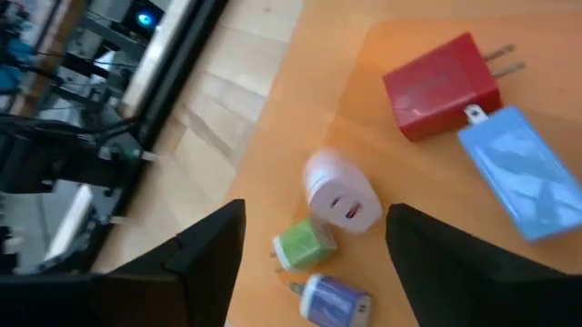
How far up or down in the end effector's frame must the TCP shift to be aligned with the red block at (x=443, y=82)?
The up/down move of the end effector in its own frame that lines it up with the red block at (x=443, y=82) is 3.8 cm up.
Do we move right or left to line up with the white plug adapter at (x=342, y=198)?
Looks like right.
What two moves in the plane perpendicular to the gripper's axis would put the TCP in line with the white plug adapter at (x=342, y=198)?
It's 2.1 cm to the right and 2.6 cm down.
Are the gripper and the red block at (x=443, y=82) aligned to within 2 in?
no
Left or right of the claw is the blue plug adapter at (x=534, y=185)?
The blue plug adapter at (x=534, y=185)? right.
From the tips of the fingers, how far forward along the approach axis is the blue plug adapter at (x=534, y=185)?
Close to 1.5 cm.
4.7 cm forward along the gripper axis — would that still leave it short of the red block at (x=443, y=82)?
yes
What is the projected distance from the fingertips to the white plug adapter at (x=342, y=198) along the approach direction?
It's 6.0 cm.
